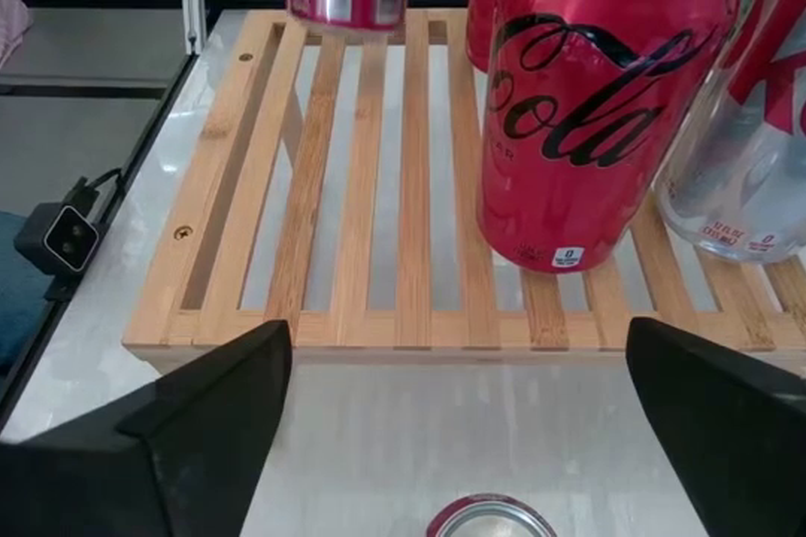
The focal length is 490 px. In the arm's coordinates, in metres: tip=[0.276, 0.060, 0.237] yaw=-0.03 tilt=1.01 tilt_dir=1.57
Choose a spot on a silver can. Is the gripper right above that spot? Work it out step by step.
Silver can: at (805, 134)
Where the gripper would land: (455, 450)
Error right in the image ≈ 0.113 m
Error up in the image ≈ 0.074 m
Image right, in the arm's axes = (cos(yaw), sin(yaw)) = (cos(-0.03), sin(-0.03)) = (1.000, -0.030)
Image up, in the arm's axes = (-sin(yaw), cos(yaw)) = (0.030, 1.000)
Move = error right * image right + error up * image up = 0.113 * (1.000, -0.030) + 0.074 * (0.030, 1.000) = (0.115, 0.071) m
Target = tip + move = (0.276, 0.060) + (0.115, 0.071) = (0.391, 0.131) m
Length of the move = sqrt(0.115^2 + 0.071^2) = 0.135 m
Lined up (within 0.02 m)? 0.135 >= 0.02, so no
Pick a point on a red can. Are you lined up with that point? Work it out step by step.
Red can: at (596, 121)
Where the gripper would land: (455, 450)
Error right in the image ≈ 0.041 m
Error up in the image ≈ 0.064 m
Image right, in the arm's axes = (cos(yaw), sin(yaw)) = (cos(-0.03), sin(-0.03)) = (1.000, -0.030)
Image up, in the arm's axes = (-sin(yaw), cos(yaw)) = (0.030, 1.000)
Move = error right * image right + error up * image up = 0.041 * (1.000, -0.030) + 0.064 * (0.030, 1.000) = (0.043, 0.063) m
Target = tip + move = (0.276, 0.060) + (0.043, 0.063) = (0.319, 0.123) m
Length of the move = sqrt(0.043^2 + 0.063^2) = 0.076 m
Lined up (within 0.02 m)? 0.076 >= 0.02, so no
